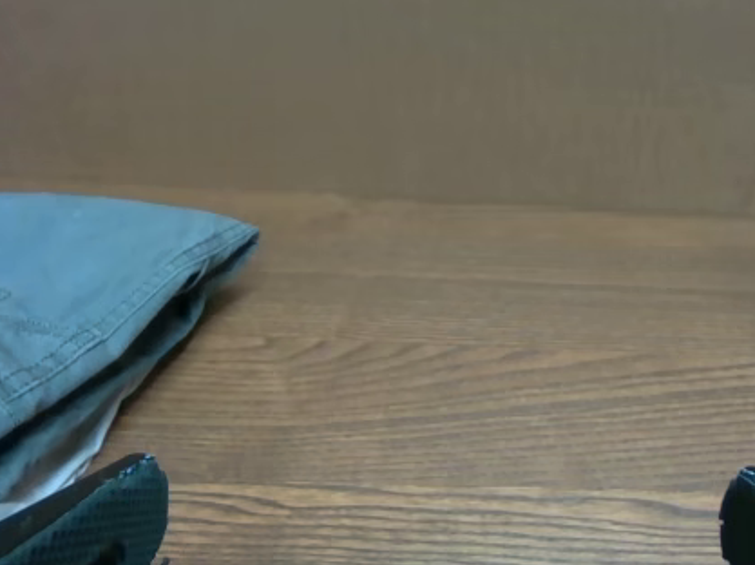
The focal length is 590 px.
Prompt: The grey garment seen at <15, 316> closer than 20 in to the fingertips? Format: JSON
Response: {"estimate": true}

